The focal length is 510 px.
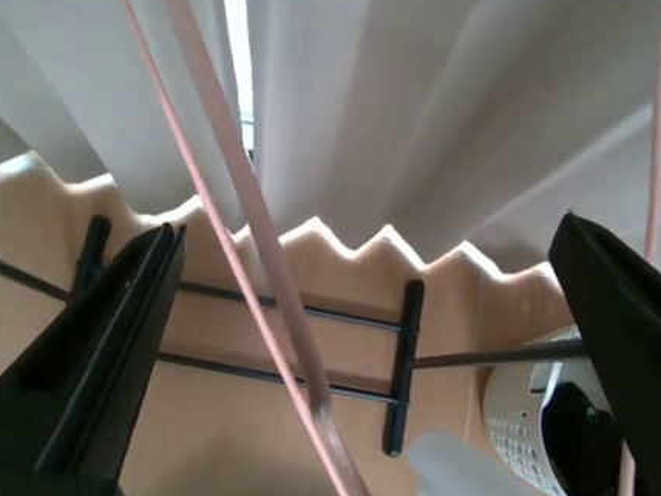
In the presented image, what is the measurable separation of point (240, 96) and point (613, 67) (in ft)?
1.431

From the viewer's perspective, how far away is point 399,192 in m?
0.927

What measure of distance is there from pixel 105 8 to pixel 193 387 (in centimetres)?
80.7

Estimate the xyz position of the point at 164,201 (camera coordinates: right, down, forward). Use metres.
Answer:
(-0.379, -0.106, 1.155)

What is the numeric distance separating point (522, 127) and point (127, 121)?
0.602 m

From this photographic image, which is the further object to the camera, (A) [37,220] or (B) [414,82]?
(A) [37,220]

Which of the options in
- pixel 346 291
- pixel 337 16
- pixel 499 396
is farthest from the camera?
pixel 346 291

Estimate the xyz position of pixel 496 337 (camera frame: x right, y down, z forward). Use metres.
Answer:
(0.416, 0.225, 1.259)

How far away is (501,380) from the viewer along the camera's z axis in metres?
1.097

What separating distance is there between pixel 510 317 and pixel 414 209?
0.431m

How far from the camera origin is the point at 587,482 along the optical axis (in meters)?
0.960

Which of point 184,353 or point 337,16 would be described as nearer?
point 337,16

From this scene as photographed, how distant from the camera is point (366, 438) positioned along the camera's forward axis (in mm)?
1146

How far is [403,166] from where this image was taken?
78.5cm

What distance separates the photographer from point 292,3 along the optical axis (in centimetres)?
50.5

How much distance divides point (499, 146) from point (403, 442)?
732mm

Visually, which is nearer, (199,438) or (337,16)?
(337,16)

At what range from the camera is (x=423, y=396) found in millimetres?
1191

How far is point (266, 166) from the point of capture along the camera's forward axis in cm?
83.7

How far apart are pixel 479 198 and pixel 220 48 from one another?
48.5 centimetres

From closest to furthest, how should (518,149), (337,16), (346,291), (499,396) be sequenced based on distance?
(337,16), (518,149), (499,396), (346,291)

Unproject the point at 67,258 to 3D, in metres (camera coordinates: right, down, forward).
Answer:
(-0.613, 0.025, 1.171)

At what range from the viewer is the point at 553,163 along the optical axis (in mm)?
672
